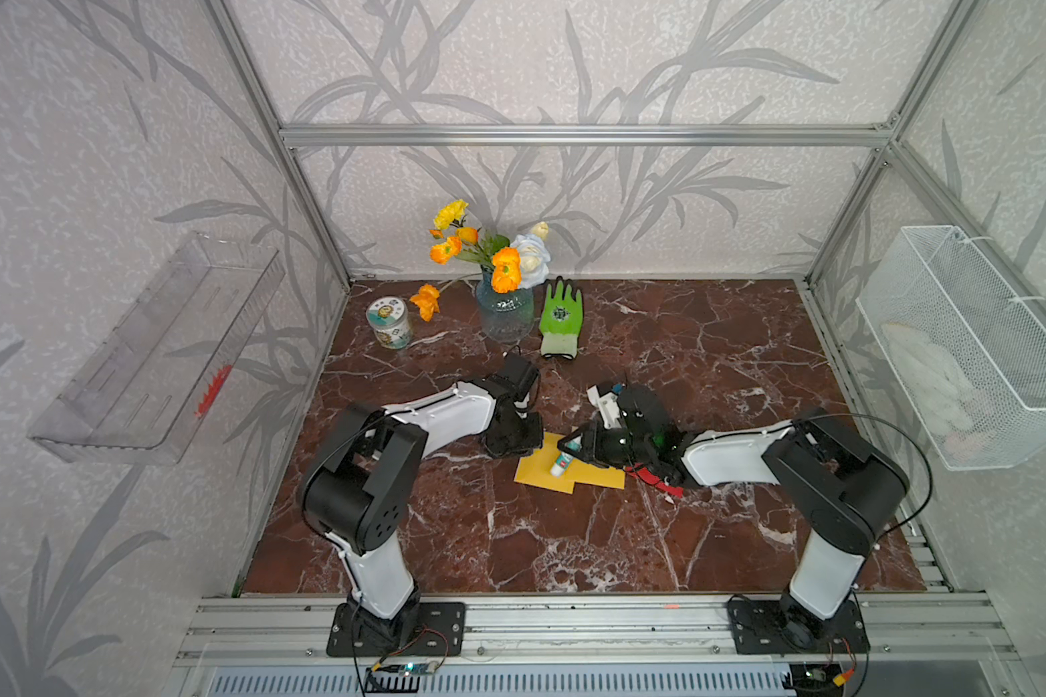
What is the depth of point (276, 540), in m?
0.845
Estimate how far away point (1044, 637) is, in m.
0.694
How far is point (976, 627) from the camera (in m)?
0.768
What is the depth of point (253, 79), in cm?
86.2
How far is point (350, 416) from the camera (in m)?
0.511
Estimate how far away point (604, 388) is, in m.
0.882
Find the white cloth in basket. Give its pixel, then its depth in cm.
(942, 393), 77.0 cm
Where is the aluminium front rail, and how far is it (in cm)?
(917, 629), 76.5 cm
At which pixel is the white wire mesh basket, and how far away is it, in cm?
(982, 394), 76.8 cm
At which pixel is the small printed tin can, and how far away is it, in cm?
(390, 322), 105.0 cm
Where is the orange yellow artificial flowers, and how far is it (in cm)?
(521, 262), 79.8 cm
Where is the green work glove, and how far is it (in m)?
(560, 322), 1.137 m
